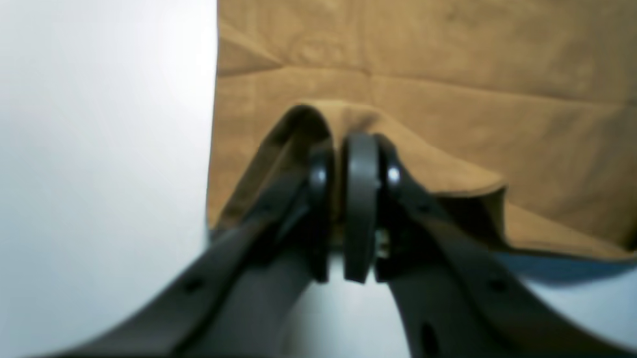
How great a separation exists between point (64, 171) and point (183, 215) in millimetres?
55

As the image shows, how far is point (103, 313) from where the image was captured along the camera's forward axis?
17.3 centimetres

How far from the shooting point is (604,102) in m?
0.256

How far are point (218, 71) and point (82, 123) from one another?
0.217 ft

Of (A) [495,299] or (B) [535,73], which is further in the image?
(B) [535,73]

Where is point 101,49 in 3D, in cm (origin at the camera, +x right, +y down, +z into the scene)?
(-10.3, -6.2, 17.6)

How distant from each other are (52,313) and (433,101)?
226 mm

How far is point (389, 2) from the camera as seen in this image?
0.216 metres

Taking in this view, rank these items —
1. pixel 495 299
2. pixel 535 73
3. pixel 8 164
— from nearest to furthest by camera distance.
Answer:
pixel 495 299, pixel 8 164, pixel 535 73

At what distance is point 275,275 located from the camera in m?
0.086

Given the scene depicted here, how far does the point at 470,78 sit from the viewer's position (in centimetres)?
22.6

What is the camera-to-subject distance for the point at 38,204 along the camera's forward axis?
170 mm

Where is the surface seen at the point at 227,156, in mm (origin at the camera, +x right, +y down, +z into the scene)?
(-45, -11, 182)

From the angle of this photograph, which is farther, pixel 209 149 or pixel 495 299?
pixel 209 149

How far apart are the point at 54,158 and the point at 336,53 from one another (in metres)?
0.148

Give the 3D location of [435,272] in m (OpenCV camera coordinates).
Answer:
(0.025, 0.020, 0.072)

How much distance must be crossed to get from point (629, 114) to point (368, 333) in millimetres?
271

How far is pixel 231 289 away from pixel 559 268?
257mm

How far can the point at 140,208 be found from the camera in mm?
180

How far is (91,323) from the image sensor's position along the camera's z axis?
17.2 cm

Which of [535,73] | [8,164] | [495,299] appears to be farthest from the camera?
[535,73]

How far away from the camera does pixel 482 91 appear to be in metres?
0.228
